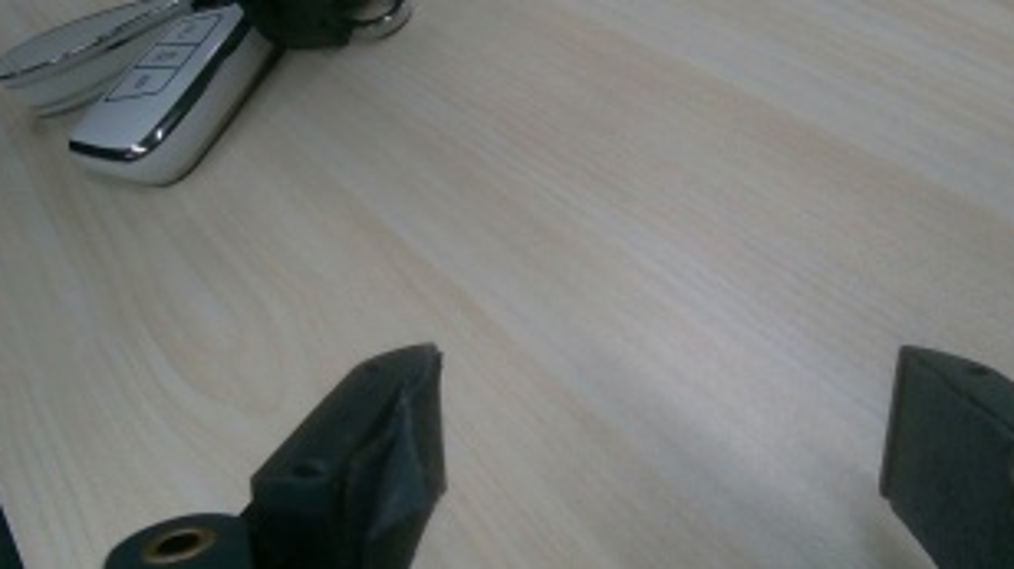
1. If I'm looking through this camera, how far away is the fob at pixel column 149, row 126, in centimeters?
About 20.4 centimeters.
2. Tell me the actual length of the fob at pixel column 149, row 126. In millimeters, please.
About 61 millimeters.
